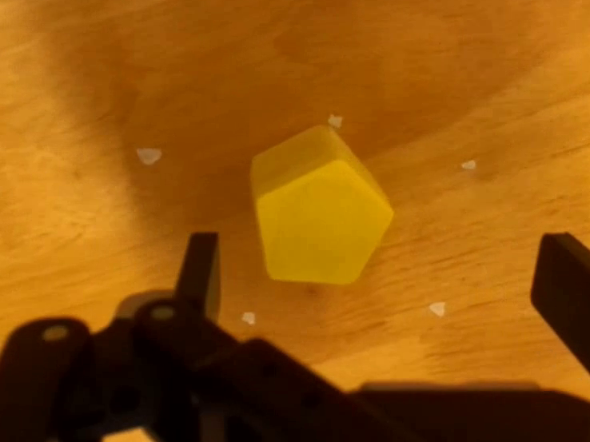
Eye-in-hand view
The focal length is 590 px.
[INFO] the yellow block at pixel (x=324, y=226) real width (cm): 3.8
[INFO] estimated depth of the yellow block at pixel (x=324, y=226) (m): 0.172
